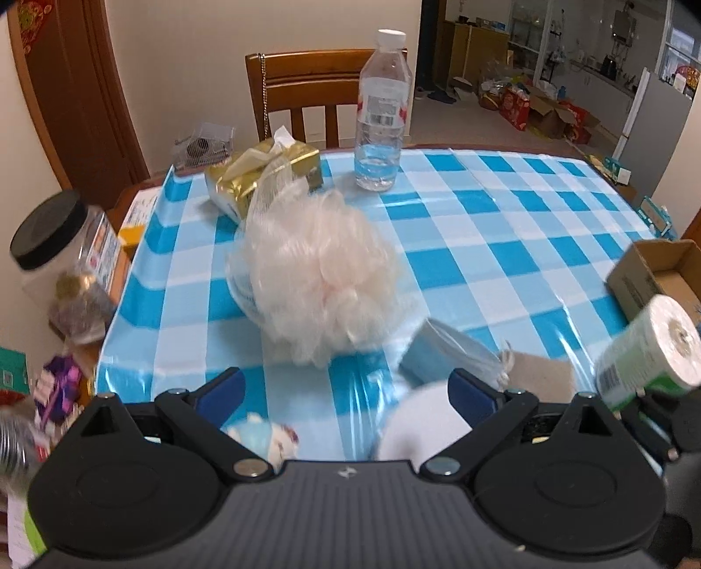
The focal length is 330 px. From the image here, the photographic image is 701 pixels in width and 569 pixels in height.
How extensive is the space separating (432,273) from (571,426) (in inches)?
11.48

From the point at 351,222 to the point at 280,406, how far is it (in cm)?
15.8

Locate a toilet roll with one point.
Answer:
[649,350]

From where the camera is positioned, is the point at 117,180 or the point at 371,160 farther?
the point at 117,180

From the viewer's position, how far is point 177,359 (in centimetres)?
27.7

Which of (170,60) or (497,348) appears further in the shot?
(170,60)

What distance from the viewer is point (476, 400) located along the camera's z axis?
113 millimetres

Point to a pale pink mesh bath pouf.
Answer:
[322,279]

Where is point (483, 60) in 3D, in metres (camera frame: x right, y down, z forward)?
(1.510, -2.592, 2.692)

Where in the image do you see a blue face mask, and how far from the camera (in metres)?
(447,357), 0.235 metres

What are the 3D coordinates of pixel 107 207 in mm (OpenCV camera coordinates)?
(-1570, -572, 1667)

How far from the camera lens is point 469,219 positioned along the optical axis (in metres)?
0.411

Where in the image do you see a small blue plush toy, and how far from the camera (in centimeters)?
[267,436], 20.3 centimeters

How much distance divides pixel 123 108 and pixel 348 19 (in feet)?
4.479

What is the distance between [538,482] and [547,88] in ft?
12.944

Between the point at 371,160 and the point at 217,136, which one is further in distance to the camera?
the point at 217,136

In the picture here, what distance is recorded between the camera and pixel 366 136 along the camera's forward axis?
374mm

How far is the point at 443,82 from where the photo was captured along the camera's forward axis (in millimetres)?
3068

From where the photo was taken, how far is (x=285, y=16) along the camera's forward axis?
1254mm

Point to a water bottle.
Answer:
(382, 114)

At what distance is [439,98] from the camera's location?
2.839 metres

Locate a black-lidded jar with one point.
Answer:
[62, 262]

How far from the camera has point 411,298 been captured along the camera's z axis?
12.87 inches
